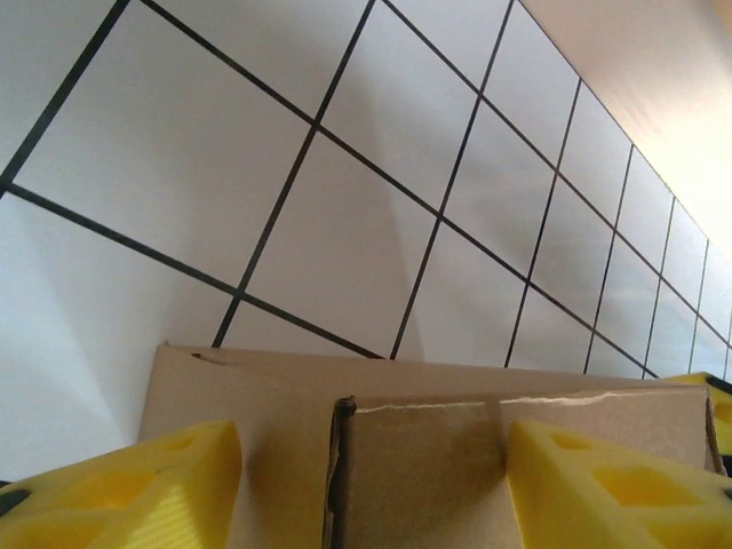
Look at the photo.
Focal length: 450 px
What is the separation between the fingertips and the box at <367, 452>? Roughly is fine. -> 2cm
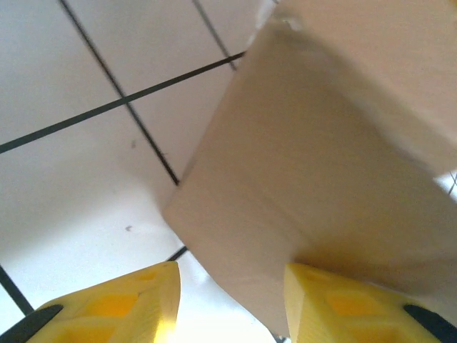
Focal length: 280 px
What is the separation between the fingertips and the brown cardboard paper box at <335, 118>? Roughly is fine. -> 6cm
